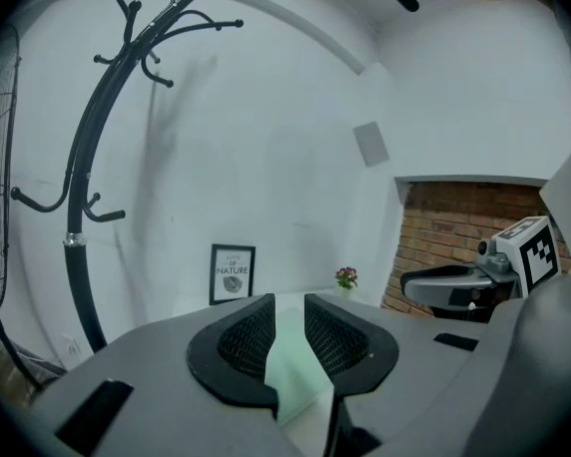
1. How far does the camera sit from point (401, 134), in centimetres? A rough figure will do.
Looks like 61 cm.
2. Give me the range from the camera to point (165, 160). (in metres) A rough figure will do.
It's 0.36 m away.
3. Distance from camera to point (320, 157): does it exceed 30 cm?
yes
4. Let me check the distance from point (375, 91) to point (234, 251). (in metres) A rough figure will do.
Approximately 1.06 m.
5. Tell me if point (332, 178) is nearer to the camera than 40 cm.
no
